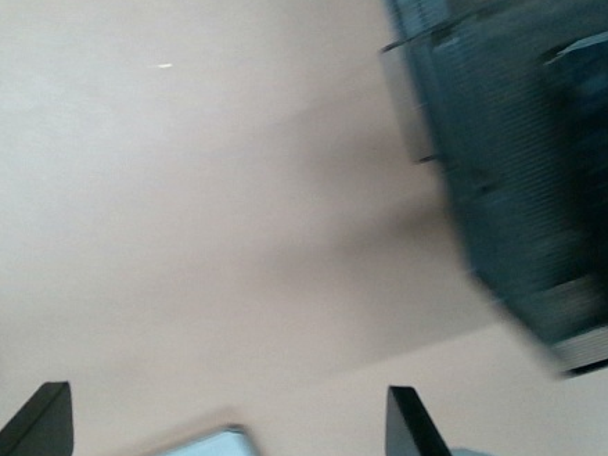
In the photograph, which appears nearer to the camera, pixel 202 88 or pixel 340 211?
pixel 202 88

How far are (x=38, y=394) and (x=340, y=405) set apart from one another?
359 millimetres

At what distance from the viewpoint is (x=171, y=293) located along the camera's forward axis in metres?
0.44

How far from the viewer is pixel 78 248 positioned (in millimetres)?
423

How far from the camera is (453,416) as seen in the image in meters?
0.47

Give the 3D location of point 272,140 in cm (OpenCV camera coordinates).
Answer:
(-2.5, -6.7, 41.0)

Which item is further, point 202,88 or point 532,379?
point 532,379

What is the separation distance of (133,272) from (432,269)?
242 mm

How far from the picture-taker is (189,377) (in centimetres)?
45.4

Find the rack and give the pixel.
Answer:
(542, 147)

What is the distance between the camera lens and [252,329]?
44.6 centimetres

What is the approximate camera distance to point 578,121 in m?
0.28

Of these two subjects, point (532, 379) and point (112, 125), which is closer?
point (112, 125)

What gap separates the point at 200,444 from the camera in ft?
1.52

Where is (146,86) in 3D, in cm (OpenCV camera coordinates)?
(-12.0, -10.7, 39.5)

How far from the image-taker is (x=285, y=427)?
18.47 inches

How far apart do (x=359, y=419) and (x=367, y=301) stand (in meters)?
0.11

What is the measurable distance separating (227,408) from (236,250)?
141 mm
